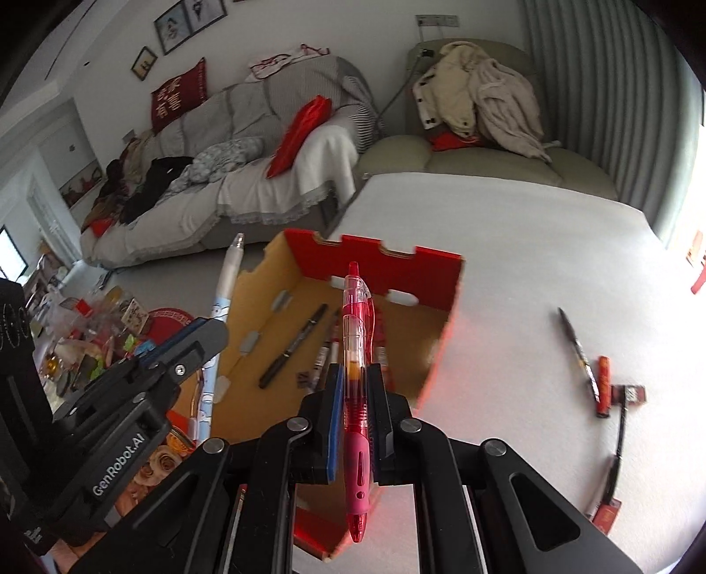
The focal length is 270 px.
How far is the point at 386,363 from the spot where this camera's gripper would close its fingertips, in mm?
162

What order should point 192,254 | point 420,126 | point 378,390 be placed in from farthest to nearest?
point 192,254
point 420,126
point 378,390

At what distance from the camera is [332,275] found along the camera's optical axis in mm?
370

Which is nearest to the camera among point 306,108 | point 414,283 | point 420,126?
point 414,283

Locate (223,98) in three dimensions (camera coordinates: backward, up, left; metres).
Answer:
(-1.204, 1.279, 0.838)

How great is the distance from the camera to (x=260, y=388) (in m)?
0.292

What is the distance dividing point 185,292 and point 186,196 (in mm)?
526

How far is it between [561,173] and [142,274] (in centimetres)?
249.1

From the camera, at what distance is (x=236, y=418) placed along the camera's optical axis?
27.1 cm

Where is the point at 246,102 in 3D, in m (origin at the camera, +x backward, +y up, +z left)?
(-1.200, 1.179, 0.651)

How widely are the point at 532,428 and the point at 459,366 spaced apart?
10.7 centimetres

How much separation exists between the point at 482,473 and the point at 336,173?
95.2 centimetres

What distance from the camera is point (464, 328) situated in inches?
11.74

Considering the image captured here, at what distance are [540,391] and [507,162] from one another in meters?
0.859

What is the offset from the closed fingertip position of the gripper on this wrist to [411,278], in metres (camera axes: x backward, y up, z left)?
(-0.174, 0.062, -0.062)

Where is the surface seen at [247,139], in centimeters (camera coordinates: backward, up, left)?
(-124.3, 90.8, 60.7)

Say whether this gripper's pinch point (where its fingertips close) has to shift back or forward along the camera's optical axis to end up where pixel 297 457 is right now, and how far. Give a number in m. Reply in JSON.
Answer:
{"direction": "back", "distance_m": 0.062}

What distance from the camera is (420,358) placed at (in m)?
0.284

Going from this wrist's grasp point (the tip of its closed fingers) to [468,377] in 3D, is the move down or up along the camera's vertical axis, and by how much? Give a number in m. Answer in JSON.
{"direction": "down", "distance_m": 0.043}

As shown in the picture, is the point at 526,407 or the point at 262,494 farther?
the point at 526,407

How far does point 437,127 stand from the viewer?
3.063 feet

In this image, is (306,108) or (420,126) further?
(420,126)

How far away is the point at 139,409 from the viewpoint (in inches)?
2.76

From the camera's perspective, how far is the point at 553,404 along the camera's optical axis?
21.2 cm

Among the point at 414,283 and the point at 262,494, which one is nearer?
the point at 262,494

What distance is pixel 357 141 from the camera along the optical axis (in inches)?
35.74

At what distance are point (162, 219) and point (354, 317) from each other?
161.8 centimetres
